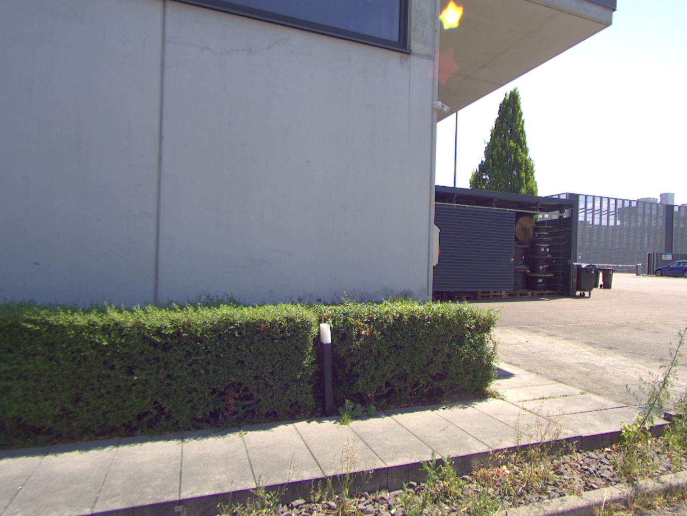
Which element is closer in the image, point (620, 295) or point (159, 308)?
point (159, 308)

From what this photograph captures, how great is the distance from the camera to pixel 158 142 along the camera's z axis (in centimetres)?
437

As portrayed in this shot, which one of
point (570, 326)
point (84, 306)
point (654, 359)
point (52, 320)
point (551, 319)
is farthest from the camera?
point (551, 319)

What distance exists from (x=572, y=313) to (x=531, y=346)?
4.92 meters

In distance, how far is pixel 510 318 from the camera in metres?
9.83

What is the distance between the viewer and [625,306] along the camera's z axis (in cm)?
1254

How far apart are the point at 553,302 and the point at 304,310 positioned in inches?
476

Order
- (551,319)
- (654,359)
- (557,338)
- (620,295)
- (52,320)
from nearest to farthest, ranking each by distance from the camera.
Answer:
(52,320) < (654,359) < (557,338) < (551,319) < (620,295)

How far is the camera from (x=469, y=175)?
22507 mm

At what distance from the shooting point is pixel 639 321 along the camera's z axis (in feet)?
31.5

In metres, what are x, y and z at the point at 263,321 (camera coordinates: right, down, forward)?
(-0.62, 0.47, 3.48)

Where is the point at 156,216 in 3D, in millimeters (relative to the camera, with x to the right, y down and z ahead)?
(-1794, -383, 4361)

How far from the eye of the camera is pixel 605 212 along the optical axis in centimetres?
5403

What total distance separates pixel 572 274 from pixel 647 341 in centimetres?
1000

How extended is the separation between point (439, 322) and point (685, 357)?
4494 millimetres

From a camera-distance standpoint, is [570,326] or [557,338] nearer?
[557,338]

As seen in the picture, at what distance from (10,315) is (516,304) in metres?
12.6

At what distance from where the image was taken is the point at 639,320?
979 centimetres

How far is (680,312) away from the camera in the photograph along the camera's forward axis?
1149 cm

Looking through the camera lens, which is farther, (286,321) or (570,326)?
(570,326)

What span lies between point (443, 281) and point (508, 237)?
3.06 metres

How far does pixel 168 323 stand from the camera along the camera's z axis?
331 centimetres

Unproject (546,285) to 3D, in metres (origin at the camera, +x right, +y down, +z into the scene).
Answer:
(8.10, 1.06, 17.39)
